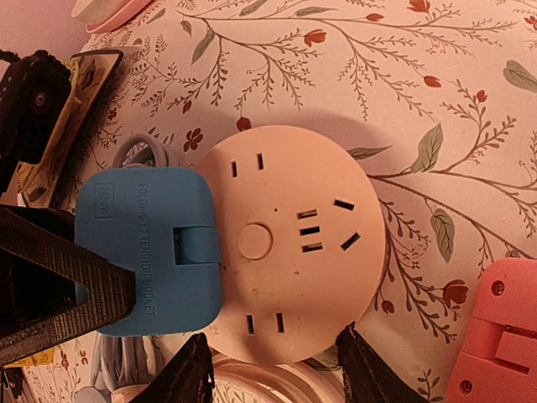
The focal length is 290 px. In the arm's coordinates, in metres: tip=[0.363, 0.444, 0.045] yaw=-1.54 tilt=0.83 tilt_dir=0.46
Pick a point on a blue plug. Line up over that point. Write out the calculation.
Blue plug: pixel (152, 243)
Going straight down, the gripper lands at: (282, 342)
Error right in the picture ≈ -0.032 m
Error up in the picture ≈ 0.036 m
Picture right, in the arm's axes = (cos(yaw), sin(yaw)) = (cos(-1.54), sin(-1.54)) = (0.031, -1.000)
Picture up, in the arm's axes = (-sin(yaw), cos(yaw)) = (1.000, 0.031)
Move = error right · picture right + error up · picture up = -0.032 · (0.031, -1.000) + 0.036 · (1.000, 0.031) = (0.035, 0.033) m
New position = tip + move = (0.363, 0.444) + (0.035, 0.033) = (0.398, 0.477) m
Length of the move = √(0.035² + 0.033²) = 0.048 m
Lined up before moving (within 0.02 m)? 0.048 ≥ 0.02, so no
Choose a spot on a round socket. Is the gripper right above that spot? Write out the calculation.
Round socket: pixel (294, 243)
Going straight down, the gripper lands at: (282, 342)
Error right in the picture ≈ 0.006 m
Error up in the picture ≈ 0.038 m
Picture right, in the arm's axes = (cos(yaw), sin(yaw)) = (cos(-1.54), sin(-1.54)) = (0.031, -1.000)
Picture up, in the arm's axes = (-sin(yaw), cos(yaw)) = (1.000, 0.031)
Move = error right · picture right + error up · picture up = 0.006 · (0.031, -1.000) + 0.038 · (1.000, 0.031) = (0.038, -0.005) m
New position = tip + move = (0.363, 0.444) + (0.038, -0.005) = (0.401, 0.439) m
Length of the move = √(0.038² + (-0.005)²) = 0.038 m
Lined up (within 0.02 m)? 0.038 ≥ 0.02, so no
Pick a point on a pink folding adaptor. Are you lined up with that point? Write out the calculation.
Pink folding adaptor: pixel (495, 337)
Going straight down, the gripper lands at: (282, 342)
Error right in the picture ≈ 0.081 m
Error up in the picture ≈ -0.006 m
Picture right, in the arm's axes = (cos(yaw), sin(yaw)) = (cos(-1.54), sin(-1.54)) = (0.031, -1.000)
Picture up, in the arm's axes = (-sin(yaw), cos(yaw)) = (1.000, 0.031)
Move = error right · picture right + error up · picture up = 0.081 · (0.031, -1.000) + (-0.006) · (1.000, 0.031) = (-0.003, -0.081) m
New position = tip + move = (0.363, 0.444) + (-0.003, -0.081) = (0.360, 0.363) m
Length of the move = √((-0.003)² + (-0.081)²) = 0.081 m
Lined up (within 0.02 m)? 0.081 ≥ 0.02, so no
